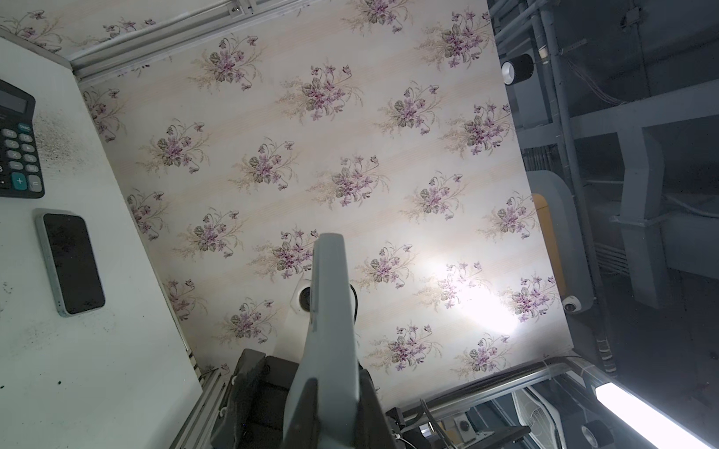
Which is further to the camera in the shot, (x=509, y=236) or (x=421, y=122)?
(x=509, y=236)

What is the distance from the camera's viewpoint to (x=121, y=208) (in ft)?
1.896

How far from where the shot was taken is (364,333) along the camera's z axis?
80.7 cm

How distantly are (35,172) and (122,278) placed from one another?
213mm

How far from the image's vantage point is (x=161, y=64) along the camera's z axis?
25.54 inches

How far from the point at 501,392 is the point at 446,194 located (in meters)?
0.526

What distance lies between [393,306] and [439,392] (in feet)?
0.882

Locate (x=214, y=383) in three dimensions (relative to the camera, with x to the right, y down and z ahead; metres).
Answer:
(-0.368, 0.373, 0.718)

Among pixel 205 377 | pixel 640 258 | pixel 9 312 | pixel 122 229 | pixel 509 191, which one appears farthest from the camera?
pixel 640 258

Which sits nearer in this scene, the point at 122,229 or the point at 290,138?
the point at 122,229

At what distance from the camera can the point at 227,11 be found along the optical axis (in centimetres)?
63.2

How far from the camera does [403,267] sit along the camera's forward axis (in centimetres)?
80.1

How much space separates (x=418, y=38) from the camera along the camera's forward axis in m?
0.729

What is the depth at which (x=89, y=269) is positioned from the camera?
445mm

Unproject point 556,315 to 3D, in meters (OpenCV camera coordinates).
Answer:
(0.542, 0.236, 0.863)

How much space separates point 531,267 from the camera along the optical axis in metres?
0.846

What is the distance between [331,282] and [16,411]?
473mm

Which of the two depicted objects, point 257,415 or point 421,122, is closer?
point 257,415

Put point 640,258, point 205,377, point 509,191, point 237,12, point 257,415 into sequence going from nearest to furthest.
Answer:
point 257,415 < point 237,12 < point 205,377 < point 509,191 < point 640,258

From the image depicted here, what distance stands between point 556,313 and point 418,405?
45.1cm

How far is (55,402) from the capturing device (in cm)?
35.1

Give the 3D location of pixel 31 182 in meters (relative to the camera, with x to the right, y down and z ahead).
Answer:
(-0.471, -0.056, 0.388)

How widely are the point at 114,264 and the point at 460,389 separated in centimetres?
88.1
